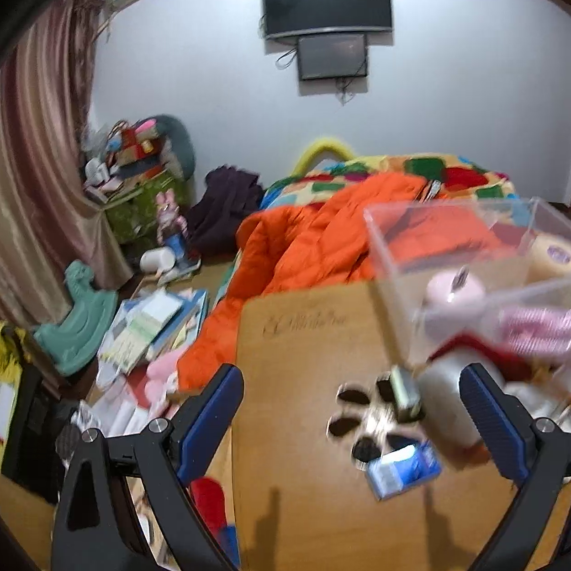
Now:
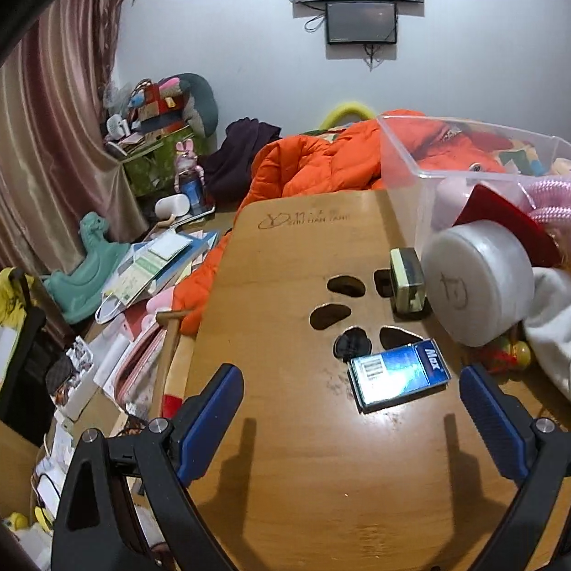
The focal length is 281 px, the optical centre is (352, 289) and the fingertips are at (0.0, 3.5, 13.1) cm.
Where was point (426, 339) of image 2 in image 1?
[424, 441]
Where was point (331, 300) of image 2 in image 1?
[343, 412]
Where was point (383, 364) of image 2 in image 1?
[392, 466]
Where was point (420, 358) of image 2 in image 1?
[420, 457]
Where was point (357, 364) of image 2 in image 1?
[373, 468]
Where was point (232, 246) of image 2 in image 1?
[242, 354]
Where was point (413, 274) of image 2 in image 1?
[410, 390]
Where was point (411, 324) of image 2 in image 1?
[411, 425]
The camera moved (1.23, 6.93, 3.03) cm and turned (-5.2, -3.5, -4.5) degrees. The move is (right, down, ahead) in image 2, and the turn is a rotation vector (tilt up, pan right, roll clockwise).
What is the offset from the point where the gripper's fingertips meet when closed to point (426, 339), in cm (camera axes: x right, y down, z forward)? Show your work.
Same point in image 1: (424, 441)
Lens distortion: too large to triangulate
Estimated depth ≈ 15.2 cm
Right of the camera ≈ 4.2 cm
Down from the camera ≈ 2.8 cm
From the fingertips = (right, down, depth) - fingertips = (4.2, 2.8, 15.2) - (0.0, 3.5, 13.1) = (4.2, -0.7, 2.1) cm
Between the fingers? no
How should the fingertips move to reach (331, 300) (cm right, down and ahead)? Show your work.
Same point in image 1: (343, 412)
Lens distortion: too large to triangulate
Estimated depth ≈ 18.6 cm
Right of the camera = (x - centre x) × depth / focal length = (331 - 352) × 18.6 / 281 = -1.4 cm
Down from the camera = (y - centre y) × depth / focal length = (300 - 289) × 18.6 / 281 = 0.7 cm
From the fingertips = (right, down, depth) - fingertips = (-1.4, 0.7, 18.6) - (0.0, 3.5, 13.1) = (-1.4, -2.8, 5.5) cm
Between the fingers? no
